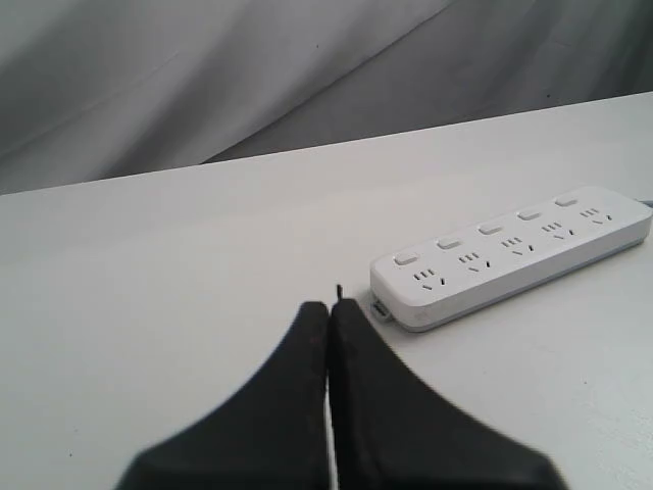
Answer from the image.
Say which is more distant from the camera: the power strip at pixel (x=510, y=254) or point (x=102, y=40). point (x=102, y=40)
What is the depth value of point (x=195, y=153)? 97.2 cm
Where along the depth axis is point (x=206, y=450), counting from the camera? 6.1 cm
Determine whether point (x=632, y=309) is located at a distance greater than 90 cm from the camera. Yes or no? no
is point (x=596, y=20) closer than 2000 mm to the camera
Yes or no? yes
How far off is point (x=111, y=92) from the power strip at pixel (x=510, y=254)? 73.6 cm
